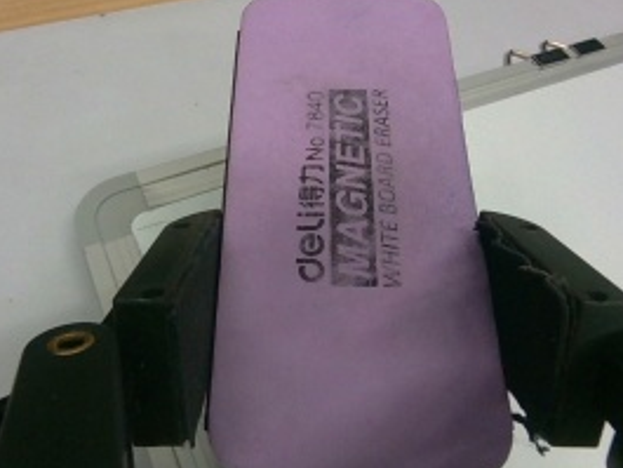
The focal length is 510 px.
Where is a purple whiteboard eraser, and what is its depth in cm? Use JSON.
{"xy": [360, 398], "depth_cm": 8.3}
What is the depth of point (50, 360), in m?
0.064
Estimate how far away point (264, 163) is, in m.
0.095
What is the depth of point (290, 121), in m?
0.098
